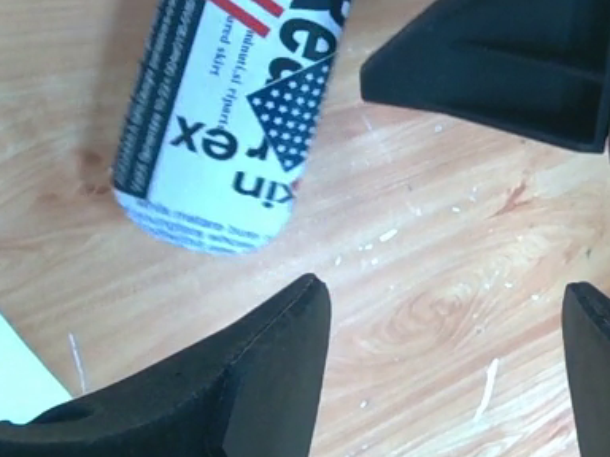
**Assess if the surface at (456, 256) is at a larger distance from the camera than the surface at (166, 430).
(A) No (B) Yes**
B

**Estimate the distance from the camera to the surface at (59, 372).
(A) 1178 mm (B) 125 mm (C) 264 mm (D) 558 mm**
C

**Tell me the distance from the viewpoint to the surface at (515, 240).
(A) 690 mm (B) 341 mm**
B

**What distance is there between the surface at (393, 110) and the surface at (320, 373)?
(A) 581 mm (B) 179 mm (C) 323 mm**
B

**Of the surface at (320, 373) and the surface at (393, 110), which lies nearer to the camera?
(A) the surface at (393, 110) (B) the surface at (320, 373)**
B

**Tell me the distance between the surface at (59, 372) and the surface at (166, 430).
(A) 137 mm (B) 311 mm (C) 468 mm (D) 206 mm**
D

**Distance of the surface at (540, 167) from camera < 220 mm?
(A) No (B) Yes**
A

